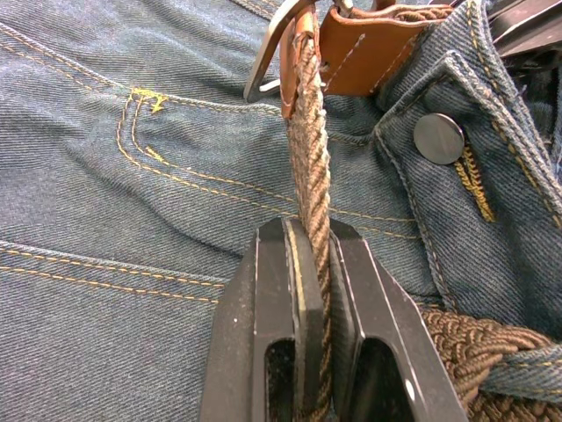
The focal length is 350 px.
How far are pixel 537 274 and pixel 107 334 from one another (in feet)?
0.369

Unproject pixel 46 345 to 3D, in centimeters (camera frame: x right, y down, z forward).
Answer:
(-6.2, 3.6, 9.1)

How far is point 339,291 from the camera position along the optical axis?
64 mm

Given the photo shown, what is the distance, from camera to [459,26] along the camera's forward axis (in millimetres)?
93

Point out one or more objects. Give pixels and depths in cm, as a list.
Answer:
- braided belt [309, 202]: 7.4 cm

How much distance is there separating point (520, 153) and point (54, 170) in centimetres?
14.5

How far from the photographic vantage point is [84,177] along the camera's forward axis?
4.76 inches

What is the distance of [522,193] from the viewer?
0.086 m

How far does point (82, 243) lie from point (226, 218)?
46mm

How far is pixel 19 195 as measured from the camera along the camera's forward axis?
116mm

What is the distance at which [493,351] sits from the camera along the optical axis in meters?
0.074

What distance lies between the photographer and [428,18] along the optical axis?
10.1 cm

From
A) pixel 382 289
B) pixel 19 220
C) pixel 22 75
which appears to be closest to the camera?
pixel 382 289

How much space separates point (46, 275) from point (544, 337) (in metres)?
0.133

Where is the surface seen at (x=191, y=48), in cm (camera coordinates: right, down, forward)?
(-4.0, -7.4, 15.7)

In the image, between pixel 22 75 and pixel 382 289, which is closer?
pixel 382 289

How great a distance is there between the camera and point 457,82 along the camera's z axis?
0.301 ft

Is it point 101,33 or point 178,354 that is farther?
point 101,33
